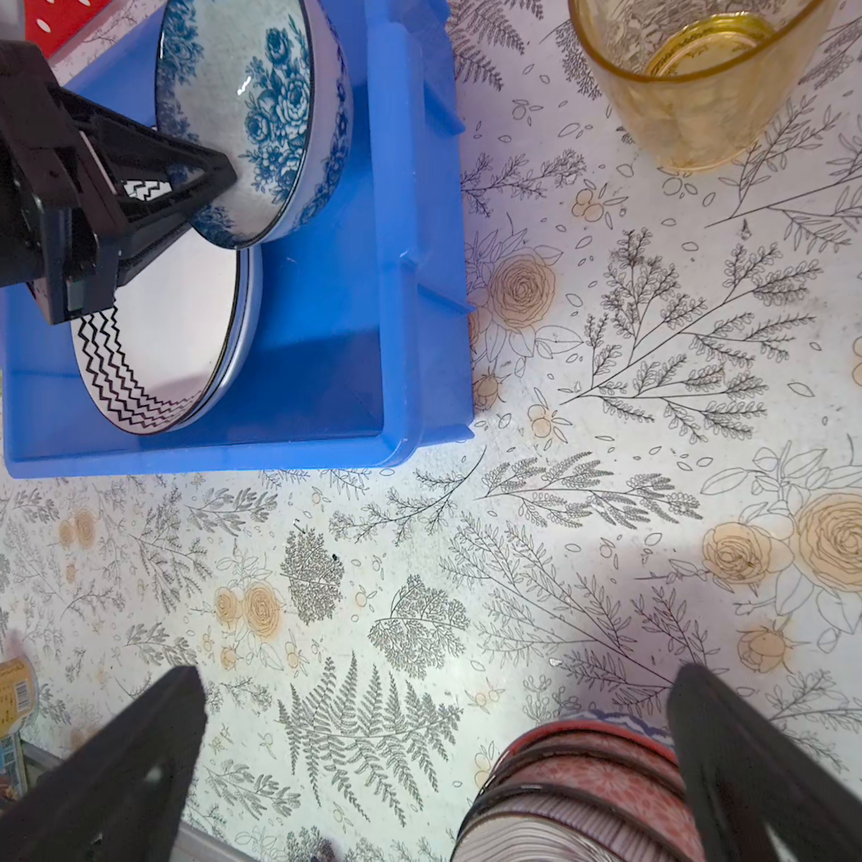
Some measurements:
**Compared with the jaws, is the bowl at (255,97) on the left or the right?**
left

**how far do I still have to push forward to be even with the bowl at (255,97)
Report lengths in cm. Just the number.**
24.3

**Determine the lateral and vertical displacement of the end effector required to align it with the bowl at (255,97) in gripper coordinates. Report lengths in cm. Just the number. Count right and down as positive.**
[-9.3, -11.5]

